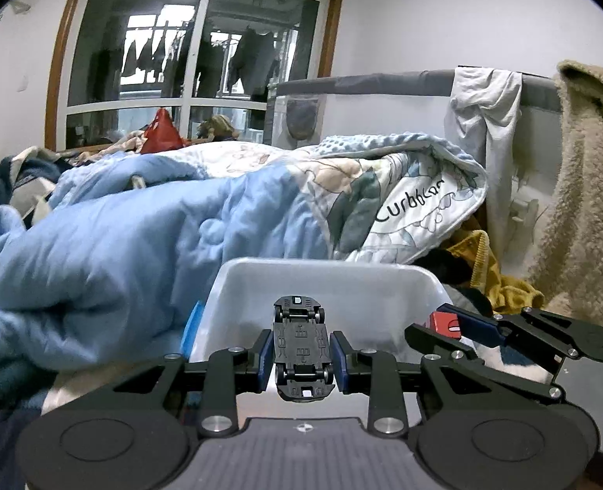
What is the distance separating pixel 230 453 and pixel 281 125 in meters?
1.390

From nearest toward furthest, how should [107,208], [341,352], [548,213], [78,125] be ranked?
1. [341,352]
2. [107,208]
3. [548,213]
4. [78,125]

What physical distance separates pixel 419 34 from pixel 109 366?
2.033 metres

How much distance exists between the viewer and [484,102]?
1.430ft

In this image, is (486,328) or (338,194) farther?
(338,194)

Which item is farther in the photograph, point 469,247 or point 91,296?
point 469,247

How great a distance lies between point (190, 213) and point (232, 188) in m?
0.091

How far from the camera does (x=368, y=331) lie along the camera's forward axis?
403 millimetres

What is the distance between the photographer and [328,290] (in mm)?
370

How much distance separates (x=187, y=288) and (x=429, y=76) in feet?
2.269

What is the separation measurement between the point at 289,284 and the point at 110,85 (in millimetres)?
2464

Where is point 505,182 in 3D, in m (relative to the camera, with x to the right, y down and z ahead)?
(0.381, -0.128, 0.444)

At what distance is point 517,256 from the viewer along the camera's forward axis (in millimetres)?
458

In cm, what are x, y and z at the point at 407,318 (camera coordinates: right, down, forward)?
(14.8, 10.0, 38.0)

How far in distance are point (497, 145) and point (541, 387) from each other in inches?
19.33

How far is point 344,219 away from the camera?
45.4 cm

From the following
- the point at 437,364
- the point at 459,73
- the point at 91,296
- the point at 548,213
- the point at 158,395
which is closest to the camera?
the point at 158,395

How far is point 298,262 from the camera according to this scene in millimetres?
354

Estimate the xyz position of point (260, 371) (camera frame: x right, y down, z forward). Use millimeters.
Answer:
(-15, 46, 98)

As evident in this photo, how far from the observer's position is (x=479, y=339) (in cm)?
16.0

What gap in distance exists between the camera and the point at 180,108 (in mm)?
1921

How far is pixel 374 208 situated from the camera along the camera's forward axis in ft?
1.510
